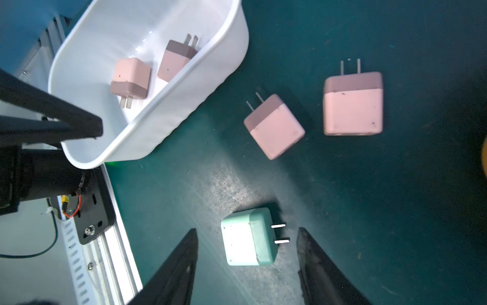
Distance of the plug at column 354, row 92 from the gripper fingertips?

About 131 mm

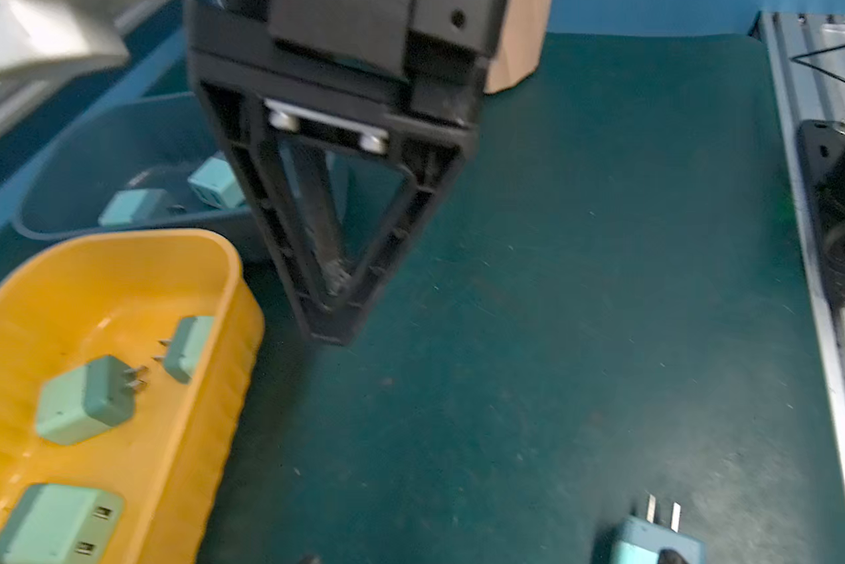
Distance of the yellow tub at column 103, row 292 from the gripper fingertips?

About 368 mm

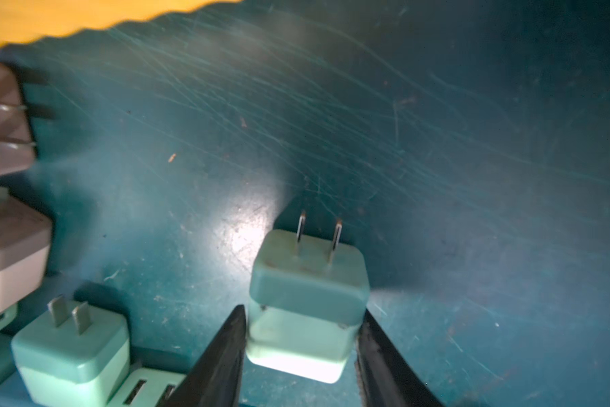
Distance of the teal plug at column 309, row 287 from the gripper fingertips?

About 28 mm

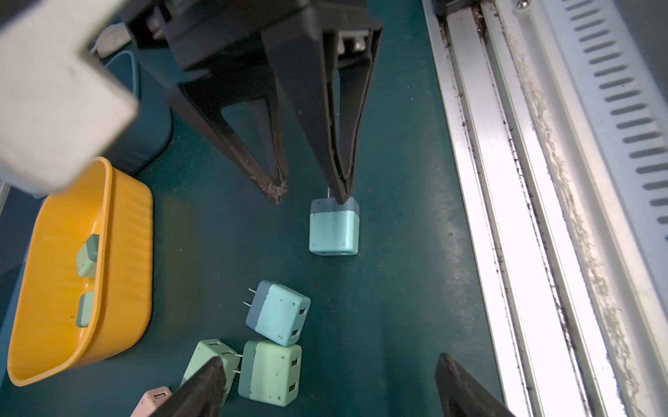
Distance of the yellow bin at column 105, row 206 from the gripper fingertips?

About 309 mm

